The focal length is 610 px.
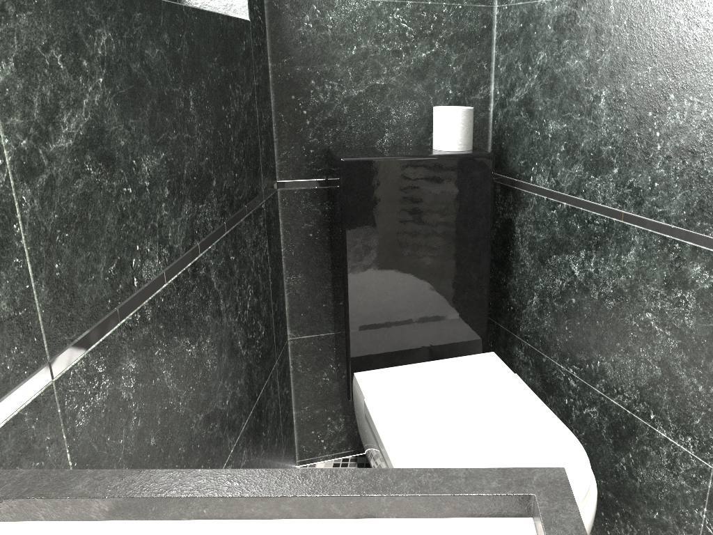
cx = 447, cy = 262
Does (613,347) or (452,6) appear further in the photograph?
(452,6)

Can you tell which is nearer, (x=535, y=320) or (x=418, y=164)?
(x=418, y=164)

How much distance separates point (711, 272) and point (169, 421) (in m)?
1.19

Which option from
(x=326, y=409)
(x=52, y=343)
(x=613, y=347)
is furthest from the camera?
(x=326, y=409)

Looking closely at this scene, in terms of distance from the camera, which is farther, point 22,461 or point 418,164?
point 418,164

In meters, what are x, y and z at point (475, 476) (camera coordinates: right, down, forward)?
(0.03, 0.21, 0.61)

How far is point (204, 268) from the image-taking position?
4.28 feet

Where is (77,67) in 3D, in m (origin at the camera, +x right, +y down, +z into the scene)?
(-0.50, -0.26, 0.83)

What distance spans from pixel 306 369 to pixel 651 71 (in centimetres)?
148

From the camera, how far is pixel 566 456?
149 cm

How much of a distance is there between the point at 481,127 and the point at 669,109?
796mm

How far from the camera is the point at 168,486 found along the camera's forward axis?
0.59 meters

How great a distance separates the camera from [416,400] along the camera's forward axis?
5.64ft

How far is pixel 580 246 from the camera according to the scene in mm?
1797

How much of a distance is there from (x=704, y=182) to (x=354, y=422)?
1.53 m

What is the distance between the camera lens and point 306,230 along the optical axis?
202cm

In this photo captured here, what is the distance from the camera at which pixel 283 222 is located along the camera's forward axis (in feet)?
6.52

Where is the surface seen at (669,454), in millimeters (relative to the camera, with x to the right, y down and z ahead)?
(581, 502, 1596)

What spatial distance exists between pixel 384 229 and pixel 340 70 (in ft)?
1.71

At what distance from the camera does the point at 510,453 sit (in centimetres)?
149

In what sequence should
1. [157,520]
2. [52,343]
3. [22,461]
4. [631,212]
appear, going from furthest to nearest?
[631,212] > [52,343] > [22,461] > [157,520]

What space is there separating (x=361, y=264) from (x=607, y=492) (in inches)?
40.0

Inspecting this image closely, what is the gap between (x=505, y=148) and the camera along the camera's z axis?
81.6 inches
